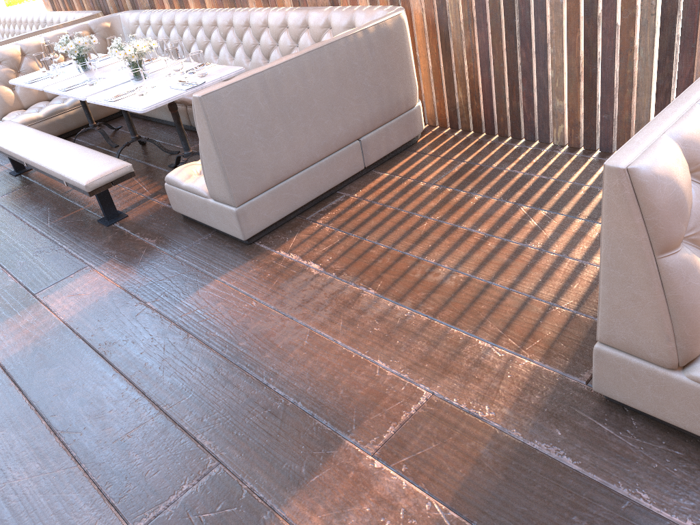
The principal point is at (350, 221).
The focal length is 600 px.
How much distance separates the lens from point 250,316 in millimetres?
2714

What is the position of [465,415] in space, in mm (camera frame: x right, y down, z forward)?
(382, 643, 2008)

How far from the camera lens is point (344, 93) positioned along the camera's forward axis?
348 centimetres

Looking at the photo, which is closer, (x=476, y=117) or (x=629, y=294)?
(x=629, y=294)

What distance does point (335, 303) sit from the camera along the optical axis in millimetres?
2678

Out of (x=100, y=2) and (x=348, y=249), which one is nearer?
(x=348, y=249)

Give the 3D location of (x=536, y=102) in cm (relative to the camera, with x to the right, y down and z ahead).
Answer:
(113, -72, 365)

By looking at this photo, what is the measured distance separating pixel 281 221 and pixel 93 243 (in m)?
1.20

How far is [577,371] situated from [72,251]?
9.53 ft

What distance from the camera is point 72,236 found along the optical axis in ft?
12.5

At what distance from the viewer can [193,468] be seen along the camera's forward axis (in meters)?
2.02

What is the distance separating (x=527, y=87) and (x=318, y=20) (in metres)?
1.58

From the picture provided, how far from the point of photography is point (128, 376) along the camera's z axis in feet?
8.22

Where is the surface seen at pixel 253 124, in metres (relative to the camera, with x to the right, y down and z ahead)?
(-0.49, -0.50, 3.09)

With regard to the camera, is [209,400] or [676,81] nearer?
[209,400]

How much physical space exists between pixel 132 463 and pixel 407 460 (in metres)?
0.96

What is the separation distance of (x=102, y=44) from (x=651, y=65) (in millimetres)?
5320

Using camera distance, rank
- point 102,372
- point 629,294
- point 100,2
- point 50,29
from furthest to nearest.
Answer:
1. point 100,2
2. point 50,29
3. point 102,372
4. point 629,294

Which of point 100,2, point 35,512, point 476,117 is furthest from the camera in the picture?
point 100,2

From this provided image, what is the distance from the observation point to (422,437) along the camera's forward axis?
1.96 meters

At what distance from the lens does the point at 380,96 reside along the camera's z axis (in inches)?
146

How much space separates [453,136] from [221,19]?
2356mm

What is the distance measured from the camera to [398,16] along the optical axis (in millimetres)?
3679
